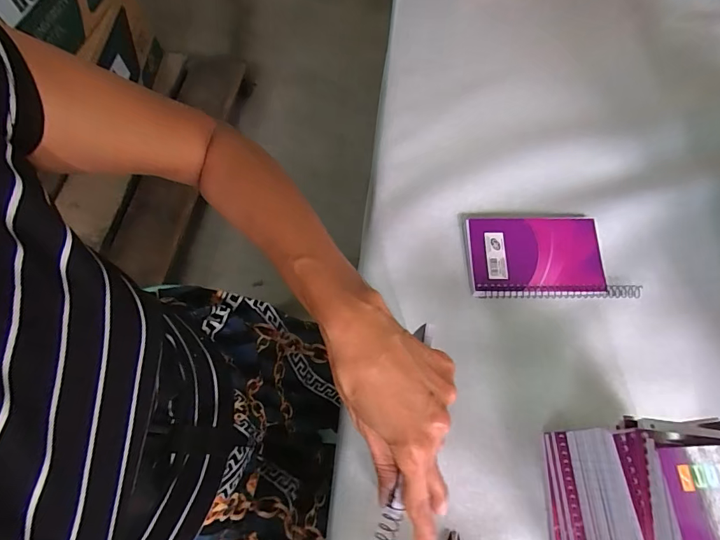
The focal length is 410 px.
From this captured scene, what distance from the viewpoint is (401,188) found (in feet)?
1.48

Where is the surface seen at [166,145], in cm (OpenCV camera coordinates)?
(-14.3, -9.2, 30.0)

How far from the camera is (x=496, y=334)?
0.39 m

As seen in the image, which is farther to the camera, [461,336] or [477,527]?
[461,336]

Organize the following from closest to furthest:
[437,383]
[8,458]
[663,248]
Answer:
[8,458], [437,383], [663,248]

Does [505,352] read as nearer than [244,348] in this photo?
Yes

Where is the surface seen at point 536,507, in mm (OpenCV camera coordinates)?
(145, 194, 332)

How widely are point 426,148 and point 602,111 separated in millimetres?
223

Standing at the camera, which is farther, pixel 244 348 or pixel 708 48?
pixel 708 48

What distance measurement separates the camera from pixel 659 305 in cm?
40.0

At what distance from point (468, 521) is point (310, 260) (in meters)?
0.25

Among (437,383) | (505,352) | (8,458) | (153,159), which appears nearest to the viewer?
(8,458)

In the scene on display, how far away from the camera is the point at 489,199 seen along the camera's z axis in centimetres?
44.2

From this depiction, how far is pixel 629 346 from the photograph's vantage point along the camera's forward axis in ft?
1.27

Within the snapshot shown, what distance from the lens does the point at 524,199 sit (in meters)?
0.44

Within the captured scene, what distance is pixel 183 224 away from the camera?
136.0 centimetres

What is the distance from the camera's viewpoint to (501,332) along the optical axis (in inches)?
15.33

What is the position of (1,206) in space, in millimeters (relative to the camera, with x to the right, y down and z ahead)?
(-169, -30, 192)

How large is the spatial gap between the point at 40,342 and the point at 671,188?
1.893ft

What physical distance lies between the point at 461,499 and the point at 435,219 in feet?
0.86

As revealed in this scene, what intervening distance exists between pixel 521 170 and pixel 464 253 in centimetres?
12.3

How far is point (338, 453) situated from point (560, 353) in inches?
8.81

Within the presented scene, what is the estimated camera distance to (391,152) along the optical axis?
475mm
